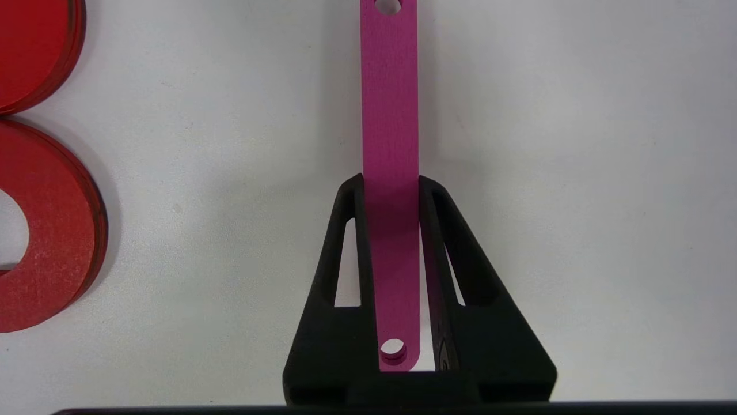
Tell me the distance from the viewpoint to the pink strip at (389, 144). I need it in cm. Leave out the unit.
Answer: 11.3
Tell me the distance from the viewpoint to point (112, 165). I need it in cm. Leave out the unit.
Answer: 12.7
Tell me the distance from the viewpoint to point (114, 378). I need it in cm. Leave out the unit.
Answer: 13.8
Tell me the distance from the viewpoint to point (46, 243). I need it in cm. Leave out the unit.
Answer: 12.2
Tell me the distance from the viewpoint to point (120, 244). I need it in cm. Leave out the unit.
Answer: 13.1
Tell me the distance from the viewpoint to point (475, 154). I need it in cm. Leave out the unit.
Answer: 13.6
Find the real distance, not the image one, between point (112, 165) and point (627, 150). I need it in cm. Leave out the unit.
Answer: 18.8
